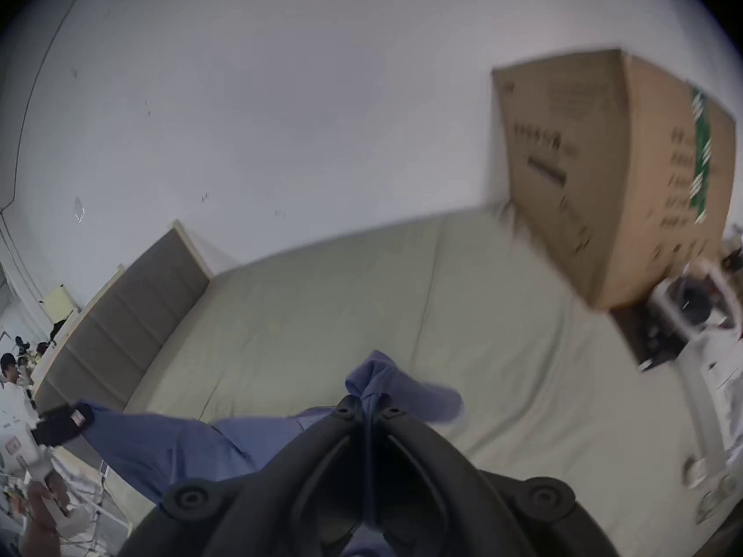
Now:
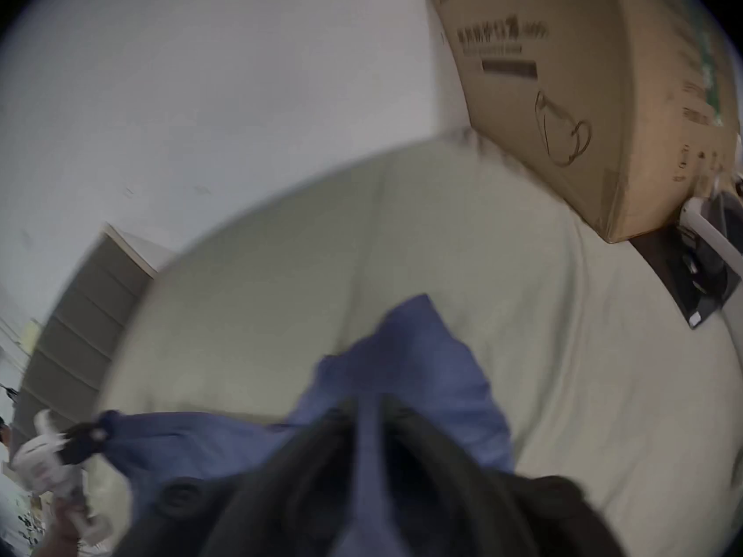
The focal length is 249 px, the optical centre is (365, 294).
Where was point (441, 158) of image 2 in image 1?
[487, 231]
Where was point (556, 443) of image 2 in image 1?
[541, 407]
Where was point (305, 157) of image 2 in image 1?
[380, 209]
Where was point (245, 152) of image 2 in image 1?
[332, 195]
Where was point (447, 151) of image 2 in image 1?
[491, 225]
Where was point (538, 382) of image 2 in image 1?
[532, 375]
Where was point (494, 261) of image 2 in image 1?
[514, 310]
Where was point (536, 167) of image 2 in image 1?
[552, 247]
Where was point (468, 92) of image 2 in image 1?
[512, 177]
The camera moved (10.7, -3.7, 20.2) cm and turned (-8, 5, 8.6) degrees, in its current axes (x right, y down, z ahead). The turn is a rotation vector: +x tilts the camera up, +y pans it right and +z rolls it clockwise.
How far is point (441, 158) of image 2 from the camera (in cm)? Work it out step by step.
In image 1: (487, 231)
Lens distortion: too large to triangulate
Depth by eye ≈ 49.6 cm
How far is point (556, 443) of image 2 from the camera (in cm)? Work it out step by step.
In image 1: (541, 407)
Lens distortion: too large to triangulate
Depth by eye ≈ 14.9 cm
